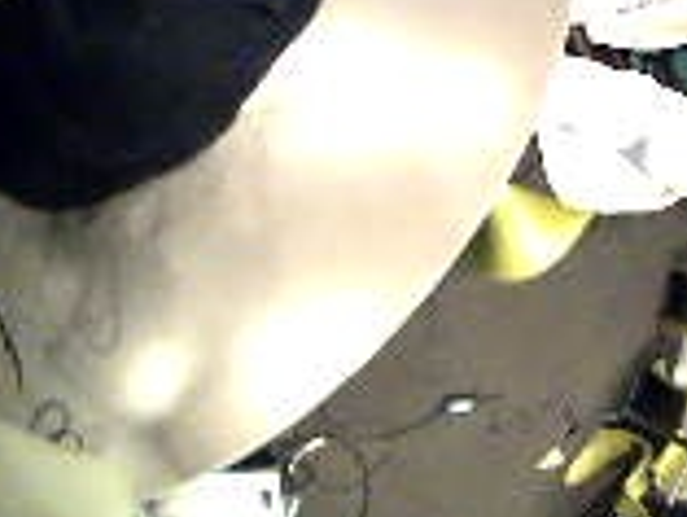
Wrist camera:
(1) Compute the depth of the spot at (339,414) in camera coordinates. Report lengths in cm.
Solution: Estimated at 109.6 cm.
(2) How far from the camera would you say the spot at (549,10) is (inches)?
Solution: Depth: 6.8 in.
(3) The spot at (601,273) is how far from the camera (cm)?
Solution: Estimated at 133.5 cm.
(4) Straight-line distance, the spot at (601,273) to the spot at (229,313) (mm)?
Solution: Roughly 1789 mm in a straight line.
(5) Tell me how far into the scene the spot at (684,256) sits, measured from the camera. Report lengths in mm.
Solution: Roughly 1651 mm from the viewpoint.
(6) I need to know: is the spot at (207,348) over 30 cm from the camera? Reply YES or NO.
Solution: NO
